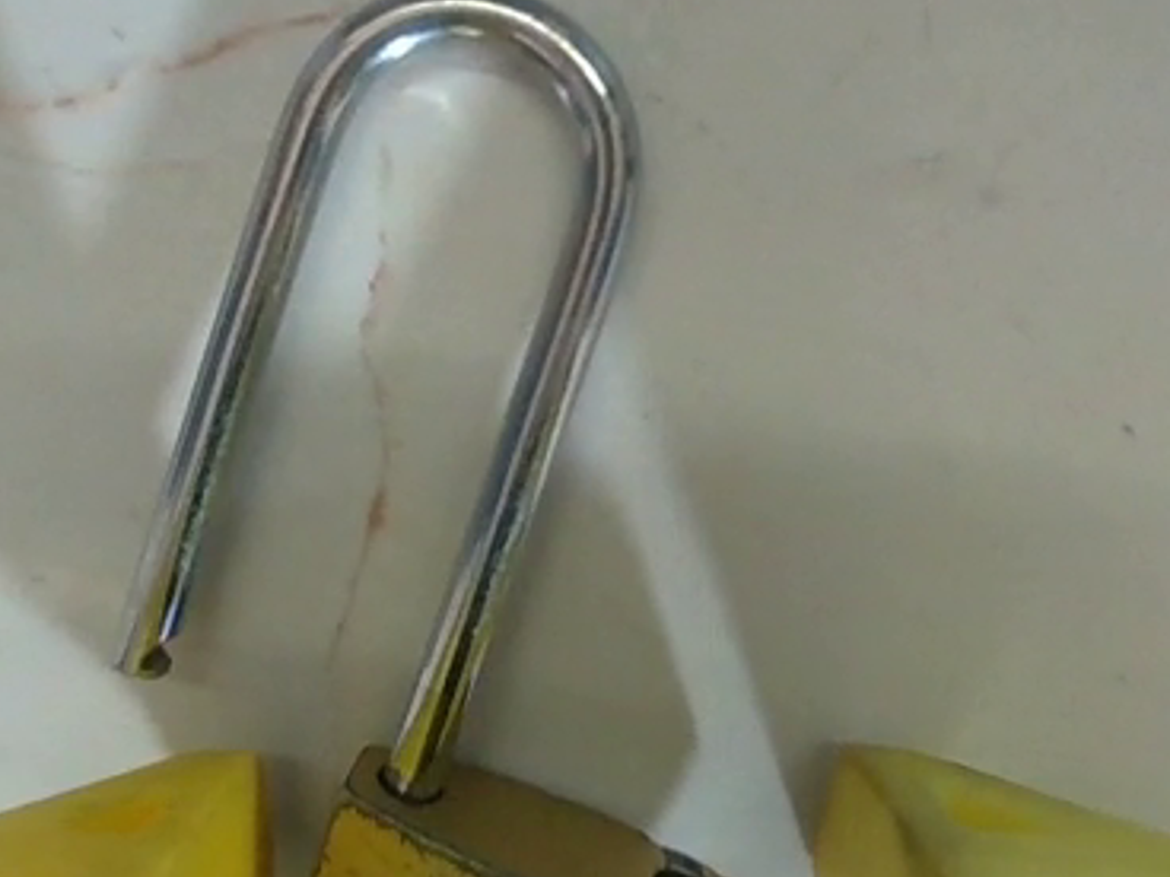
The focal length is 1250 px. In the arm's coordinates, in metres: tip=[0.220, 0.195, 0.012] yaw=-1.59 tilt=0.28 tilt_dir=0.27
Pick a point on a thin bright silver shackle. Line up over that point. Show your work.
Thin bright silver shackle: pixel (608, 179)
Spot straight below the gripper: (558, 815)
Gap right in the picture ≈ 0.002 m
Gap up in the picture ≈ 0.047 m
Picture right, in the arm's axes = (cos(yaw), sin(yaw)) = (cos(-1.59), sin(-1.59)) = (-0.019, -1.000)
Picture up, in the arm's axes = (-sin(yaw), cos(yaw)) = (1.000, -0.019)
Move = gap right × picture right + gap up × picture up = 0.002 × (-0.019, -1.000) + 0.047 × (1.000, -0.019) = (0.047, -0.003) m
New position = tip + move = (0.220, 0.195) + (0.047, -0.003) = (0.267, 0.192) m
Distance to move = √(0.047² + (-0.003)²) = 0.047 m
Already lined up (within 0.02 m)? 0.047 ≥ 0.02, so no
